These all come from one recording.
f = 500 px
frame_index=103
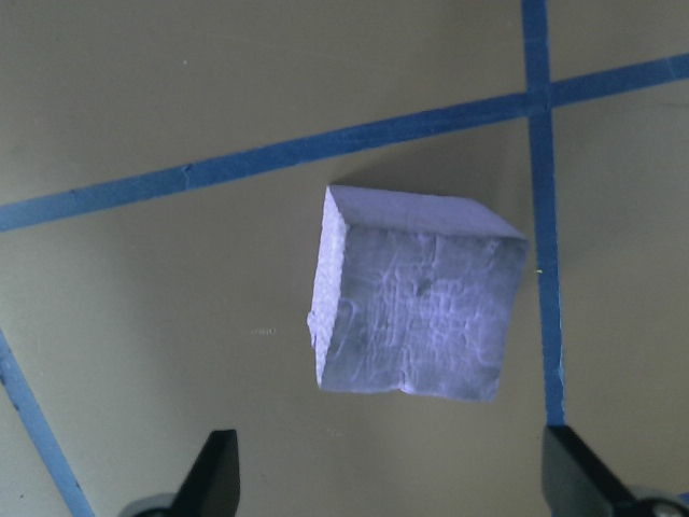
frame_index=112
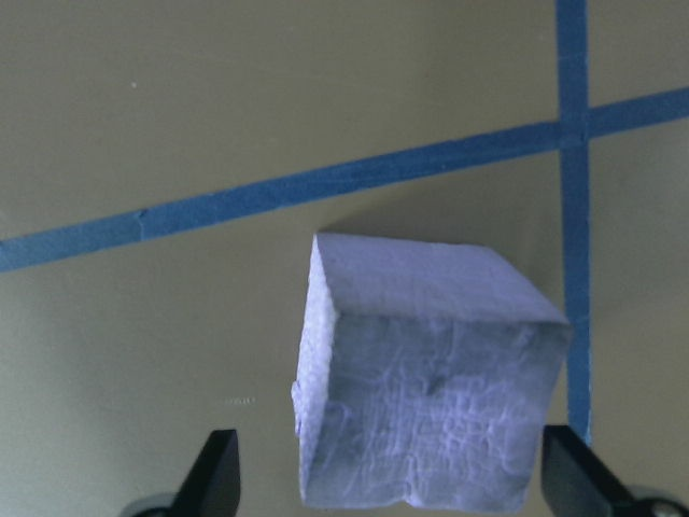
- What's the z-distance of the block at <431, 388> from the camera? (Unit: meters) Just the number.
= 0.12
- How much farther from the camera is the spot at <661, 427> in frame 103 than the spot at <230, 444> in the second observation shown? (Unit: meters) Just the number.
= 0.13
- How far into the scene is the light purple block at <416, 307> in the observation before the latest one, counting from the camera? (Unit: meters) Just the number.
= 0.16
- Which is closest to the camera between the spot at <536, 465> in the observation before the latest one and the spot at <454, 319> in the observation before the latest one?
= spot at <454, 319> in the observation before the latest one
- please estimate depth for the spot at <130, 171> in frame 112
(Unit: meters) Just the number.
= 0.15
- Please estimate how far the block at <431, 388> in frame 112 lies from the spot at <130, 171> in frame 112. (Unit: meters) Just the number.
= 0.11
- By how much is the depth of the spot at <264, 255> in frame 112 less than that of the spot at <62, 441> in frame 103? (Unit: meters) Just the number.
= 0.06
